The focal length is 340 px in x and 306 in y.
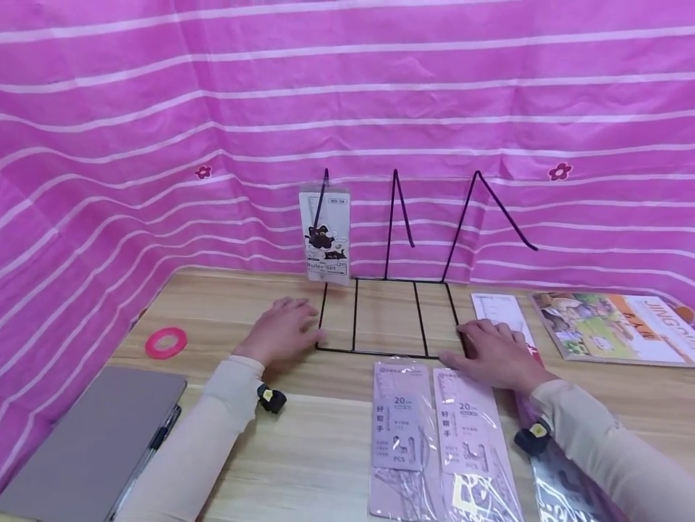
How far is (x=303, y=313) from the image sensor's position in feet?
1.845

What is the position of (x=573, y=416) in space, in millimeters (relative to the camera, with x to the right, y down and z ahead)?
(253, 194, 404)

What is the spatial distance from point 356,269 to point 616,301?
1.620 feet

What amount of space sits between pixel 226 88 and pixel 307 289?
1.401ft

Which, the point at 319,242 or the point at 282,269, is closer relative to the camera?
the point at 319,242

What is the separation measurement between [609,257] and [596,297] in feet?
0.290

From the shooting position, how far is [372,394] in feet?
1.693

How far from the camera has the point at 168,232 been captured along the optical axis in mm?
612

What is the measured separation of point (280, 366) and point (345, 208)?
30.7cm

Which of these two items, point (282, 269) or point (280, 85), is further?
point (282, 269)

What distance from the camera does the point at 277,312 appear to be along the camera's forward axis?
534 millimetres

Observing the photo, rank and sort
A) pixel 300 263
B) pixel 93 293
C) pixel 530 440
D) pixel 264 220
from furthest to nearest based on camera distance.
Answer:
1. pixel 300 263
2. pixel 264 220
3. pixel 93 293
4. pixel 530 440

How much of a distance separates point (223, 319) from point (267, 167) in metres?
0.364

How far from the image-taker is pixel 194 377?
523 millimetres

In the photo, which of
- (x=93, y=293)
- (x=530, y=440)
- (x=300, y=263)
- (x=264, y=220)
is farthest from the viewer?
(x=300, y=263)

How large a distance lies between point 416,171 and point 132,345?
1.926 feet

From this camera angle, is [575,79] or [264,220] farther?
[264,220]

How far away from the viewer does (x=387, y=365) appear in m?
0.556

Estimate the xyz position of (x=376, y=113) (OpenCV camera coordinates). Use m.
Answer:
(0.042, -0.245, 0.514)

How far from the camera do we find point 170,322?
0.682m

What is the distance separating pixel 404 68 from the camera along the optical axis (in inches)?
18.57

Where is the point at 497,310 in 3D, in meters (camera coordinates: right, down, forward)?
(0.282, 0.104, 0.665)

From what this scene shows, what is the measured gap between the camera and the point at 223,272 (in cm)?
73.7
